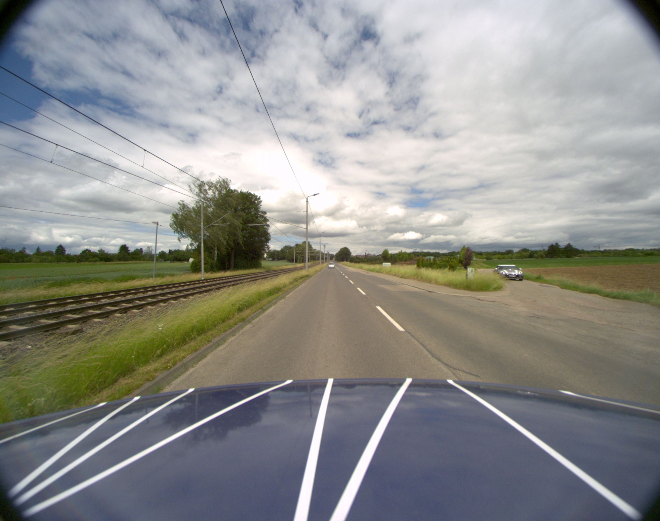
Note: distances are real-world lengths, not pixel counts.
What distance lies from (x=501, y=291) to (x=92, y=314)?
61.7 feet

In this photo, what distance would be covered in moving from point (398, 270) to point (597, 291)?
50.3ft

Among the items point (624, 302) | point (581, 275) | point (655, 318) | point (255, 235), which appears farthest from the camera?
point (255, 235)

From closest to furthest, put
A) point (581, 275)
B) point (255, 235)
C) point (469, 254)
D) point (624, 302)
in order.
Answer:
point (624, 302) < point (581, 275) < point (469, 254) < point (255, 235)

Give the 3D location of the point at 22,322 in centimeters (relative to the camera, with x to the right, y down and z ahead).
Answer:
(-932, 180, 700)

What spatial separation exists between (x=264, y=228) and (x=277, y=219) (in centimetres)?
2296

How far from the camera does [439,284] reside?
1531 centimetres

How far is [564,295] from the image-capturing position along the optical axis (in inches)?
443

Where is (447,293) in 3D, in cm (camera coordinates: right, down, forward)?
(601, 159, 1206)

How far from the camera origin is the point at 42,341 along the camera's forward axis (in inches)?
213

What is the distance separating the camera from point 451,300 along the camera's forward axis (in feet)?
33.9

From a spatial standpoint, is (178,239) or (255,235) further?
(255,235)

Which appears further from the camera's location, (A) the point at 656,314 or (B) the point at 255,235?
(B) the point at 255,235

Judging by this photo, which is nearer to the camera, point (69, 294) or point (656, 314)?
point (656, 314)

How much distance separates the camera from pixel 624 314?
7437mm

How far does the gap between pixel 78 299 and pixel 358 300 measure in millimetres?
13099

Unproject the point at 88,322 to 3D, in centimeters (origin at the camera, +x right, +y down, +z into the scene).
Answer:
(-711, 173, 678)

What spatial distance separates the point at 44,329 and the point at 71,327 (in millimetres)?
1049

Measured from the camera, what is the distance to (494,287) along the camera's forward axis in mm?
12920

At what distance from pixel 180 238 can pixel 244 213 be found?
452 inches

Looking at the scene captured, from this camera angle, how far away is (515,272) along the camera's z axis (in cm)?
2072

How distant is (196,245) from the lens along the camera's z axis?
40045 millimetres

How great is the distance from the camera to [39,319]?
743 cm
